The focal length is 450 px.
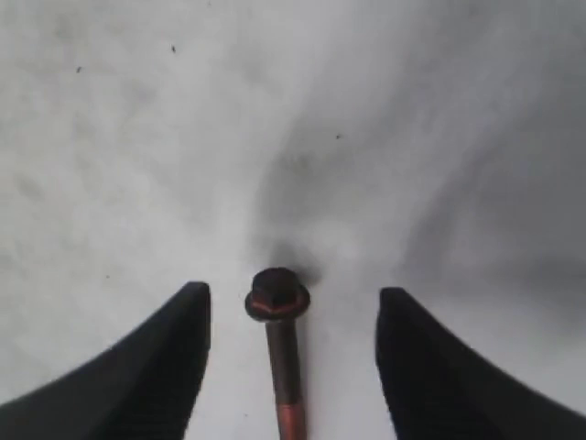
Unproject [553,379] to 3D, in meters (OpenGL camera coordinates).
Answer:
(0.074, -0.051, -0.129)

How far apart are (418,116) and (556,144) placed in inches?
1.31

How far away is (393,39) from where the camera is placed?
11.5cm

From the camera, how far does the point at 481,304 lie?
129 millimetres

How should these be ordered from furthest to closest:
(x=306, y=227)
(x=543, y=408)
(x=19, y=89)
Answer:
(x=19, y=89) → (x=306, y=227) → (x=543, y=408)

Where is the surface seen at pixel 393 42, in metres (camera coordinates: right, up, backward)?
(0.025, 0.040, -0.116)

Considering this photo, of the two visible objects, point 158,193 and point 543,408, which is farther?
point 158,193

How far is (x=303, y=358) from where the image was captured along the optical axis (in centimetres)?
15.6

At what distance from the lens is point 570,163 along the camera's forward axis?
111 mm

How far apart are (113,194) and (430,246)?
110 mm

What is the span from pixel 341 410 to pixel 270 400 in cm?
2.7

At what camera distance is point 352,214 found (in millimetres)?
133

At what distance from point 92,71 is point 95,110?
0.01m

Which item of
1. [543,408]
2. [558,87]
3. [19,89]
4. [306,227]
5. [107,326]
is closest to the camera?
[543,408]

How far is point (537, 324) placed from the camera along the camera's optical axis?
0.412ft

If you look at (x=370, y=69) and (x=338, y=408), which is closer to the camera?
(x=370, y=69)

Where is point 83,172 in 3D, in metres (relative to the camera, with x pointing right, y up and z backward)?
(-0.076, 0.010, -0.163)

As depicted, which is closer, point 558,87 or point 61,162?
point 558,87

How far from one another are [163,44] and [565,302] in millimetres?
136

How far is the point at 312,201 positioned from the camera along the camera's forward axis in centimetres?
13.7

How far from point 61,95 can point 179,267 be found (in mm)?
72

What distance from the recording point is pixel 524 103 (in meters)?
0.11

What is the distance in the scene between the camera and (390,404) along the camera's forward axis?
109 millimetres
